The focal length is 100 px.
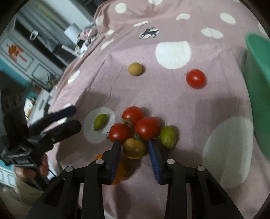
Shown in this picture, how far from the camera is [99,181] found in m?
0.06

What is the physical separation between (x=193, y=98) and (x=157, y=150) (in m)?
0.09

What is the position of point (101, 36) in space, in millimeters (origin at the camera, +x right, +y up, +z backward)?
(-176, 429, -424)

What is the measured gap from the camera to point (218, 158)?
7.0cm

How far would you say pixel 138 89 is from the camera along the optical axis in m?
0.18

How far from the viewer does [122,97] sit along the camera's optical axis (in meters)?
0.18

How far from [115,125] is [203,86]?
0.435 feet

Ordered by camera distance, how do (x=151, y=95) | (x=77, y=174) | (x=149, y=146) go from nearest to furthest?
(x=77, y=174), (x=149, y=146), (x=151, y=95)

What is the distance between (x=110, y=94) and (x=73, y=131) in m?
0.11

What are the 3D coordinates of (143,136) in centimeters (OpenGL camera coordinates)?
(1.0, -2.4, -11.7)

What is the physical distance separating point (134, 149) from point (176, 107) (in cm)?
7.7

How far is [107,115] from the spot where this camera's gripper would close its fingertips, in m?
0.08

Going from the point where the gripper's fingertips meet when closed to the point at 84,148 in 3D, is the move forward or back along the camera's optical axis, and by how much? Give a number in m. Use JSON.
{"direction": "forward", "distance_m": 0.037}

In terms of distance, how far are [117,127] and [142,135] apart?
3.5 cm

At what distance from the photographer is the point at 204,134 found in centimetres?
9.4

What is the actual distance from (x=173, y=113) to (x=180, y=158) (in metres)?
0.06

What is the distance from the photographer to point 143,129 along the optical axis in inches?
4.61

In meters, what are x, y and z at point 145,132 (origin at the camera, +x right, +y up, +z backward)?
(0.013, -0.020, -0.116)

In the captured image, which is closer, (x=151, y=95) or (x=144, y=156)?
(x=144, y=156)

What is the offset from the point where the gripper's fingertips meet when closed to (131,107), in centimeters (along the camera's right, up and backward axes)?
(-0.5, 4.7, -0.9)

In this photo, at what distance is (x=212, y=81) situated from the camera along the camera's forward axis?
11.1cm

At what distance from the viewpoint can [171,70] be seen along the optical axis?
0.534ft

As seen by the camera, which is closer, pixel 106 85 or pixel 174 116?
pixel 174 116

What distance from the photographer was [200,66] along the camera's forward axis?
0.13 meters

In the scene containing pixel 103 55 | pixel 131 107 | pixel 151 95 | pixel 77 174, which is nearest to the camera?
pixel 77 174

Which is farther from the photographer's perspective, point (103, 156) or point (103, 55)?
point (103, 55)

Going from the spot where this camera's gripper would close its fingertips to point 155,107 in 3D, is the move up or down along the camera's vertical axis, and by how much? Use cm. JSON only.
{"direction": "up", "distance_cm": 4.8}
